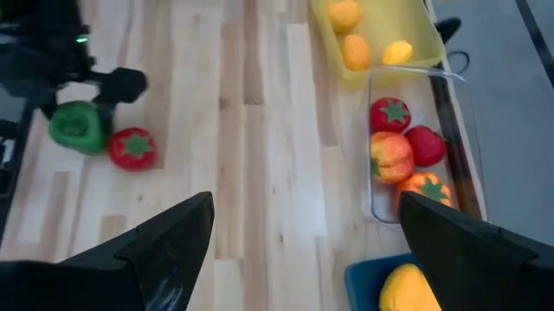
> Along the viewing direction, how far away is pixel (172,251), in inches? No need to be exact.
3
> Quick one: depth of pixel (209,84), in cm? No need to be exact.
51
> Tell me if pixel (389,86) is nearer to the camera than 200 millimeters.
No.
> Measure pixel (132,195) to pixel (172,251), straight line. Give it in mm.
427
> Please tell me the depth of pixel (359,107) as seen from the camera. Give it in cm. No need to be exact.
51
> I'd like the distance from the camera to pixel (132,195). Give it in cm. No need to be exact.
44
